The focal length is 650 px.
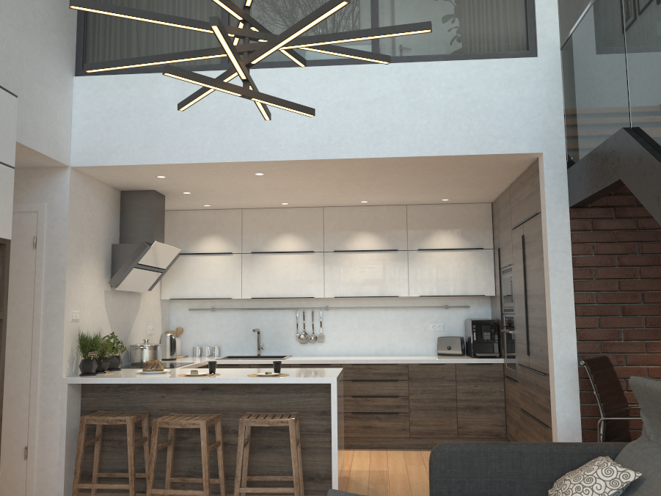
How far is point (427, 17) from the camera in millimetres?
4792

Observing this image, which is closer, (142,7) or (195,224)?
(142,7)

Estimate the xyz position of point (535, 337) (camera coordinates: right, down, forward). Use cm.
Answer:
(154, 67, 492)

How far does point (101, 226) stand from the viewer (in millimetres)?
5374

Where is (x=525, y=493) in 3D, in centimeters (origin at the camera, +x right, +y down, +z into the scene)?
(93, 116, 312)

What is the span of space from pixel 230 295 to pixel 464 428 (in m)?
2.66

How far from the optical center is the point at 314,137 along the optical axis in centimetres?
472

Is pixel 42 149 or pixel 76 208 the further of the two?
pixel 76 208

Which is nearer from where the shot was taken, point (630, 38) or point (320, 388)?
point (630, 38)

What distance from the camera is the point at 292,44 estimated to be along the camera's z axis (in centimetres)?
206

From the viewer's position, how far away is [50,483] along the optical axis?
461cm

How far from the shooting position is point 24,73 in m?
4.22

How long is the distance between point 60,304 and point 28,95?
1492 mm

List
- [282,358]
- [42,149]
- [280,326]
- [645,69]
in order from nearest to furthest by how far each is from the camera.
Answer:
[645,69], [42,149], [282,358], [280,326]

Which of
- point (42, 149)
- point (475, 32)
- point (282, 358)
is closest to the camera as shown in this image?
point (42, 149)

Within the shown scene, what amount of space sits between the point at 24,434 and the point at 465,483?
10.6ft

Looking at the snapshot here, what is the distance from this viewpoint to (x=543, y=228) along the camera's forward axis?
461 cm

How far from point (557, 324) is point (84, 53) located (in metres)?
4.02

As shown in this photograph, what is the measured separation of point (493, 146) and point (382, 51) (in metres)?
1.08

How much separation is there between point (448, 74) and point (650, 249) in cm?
185

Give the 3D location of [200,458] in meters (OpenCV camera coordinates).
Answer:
(-0.95, 1.54, 4.77)

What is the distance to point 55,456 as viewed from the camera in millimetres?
4622

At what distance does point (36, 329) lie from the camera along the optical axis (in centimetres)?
472
